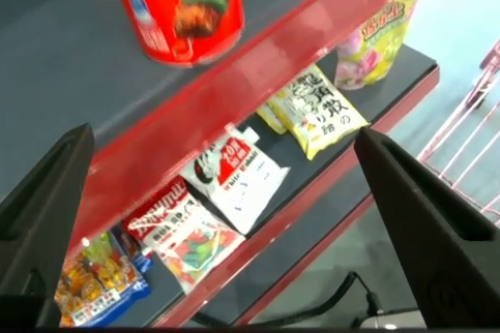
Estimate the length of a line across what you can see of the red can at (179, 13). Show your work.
Actual size ≈ 6.2 cm
Edges: (126, 13), (242, 13)
Apparent size = 242 - 126 = 116 px
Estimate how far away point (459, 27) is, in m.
1.305
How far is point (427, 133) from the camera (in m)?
1.139
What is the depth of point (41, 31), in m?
0.235
